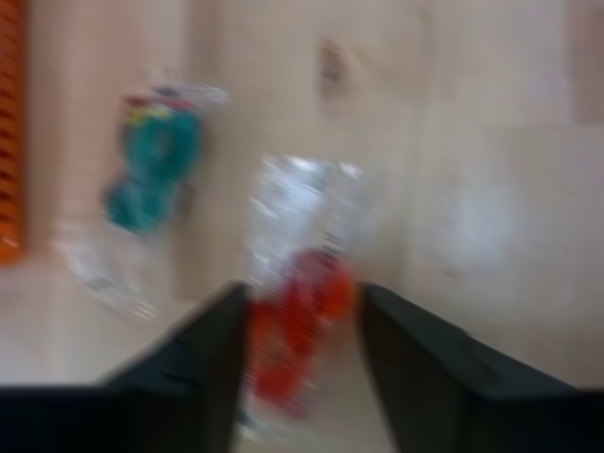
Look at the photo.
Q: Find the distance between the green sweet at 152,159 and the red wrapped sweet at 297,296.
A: around 5.6 cm
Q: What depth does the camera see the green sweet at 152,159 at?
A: around 11.3 cm
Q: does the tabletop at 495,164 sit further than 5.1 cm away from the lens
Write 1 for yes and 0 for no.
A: 1
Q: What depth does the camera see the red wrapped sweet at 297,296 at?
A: around 10.6 cm
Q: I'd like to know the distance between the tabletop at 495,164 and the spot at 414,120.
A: around 2.3 cm
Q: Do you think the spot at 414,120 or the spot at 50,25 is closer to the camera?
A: the spot at 414,120
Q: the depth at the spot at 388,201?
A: around 11.1 cm
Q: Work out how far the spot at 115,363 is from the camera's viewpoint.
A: around 11.9 cm
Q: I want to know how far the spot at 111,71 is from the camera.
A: around 13.1 cm
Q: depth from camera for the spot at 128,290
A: around 12.1 cm
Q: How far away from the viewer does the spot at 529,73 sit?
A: around 10.9 cm
